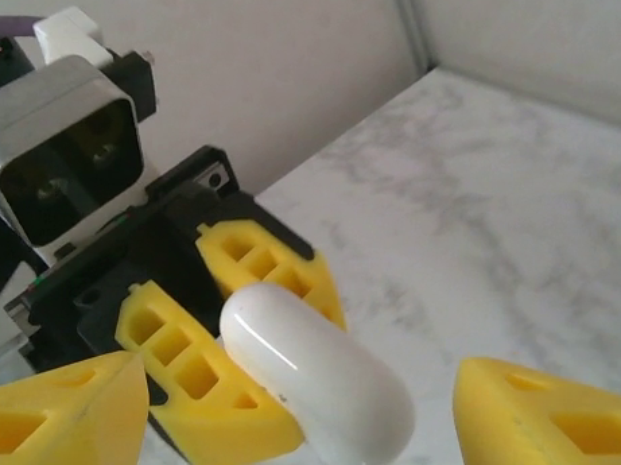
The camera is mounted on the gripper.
**What is the real-world size of the small smooth white earbud at its longest? Reply in plain English.**
Approximately 5.7 cm.

**What's the actual width across the small smooth white earbud? Reply in plain English.**
I'd put it at 2.4 cm.

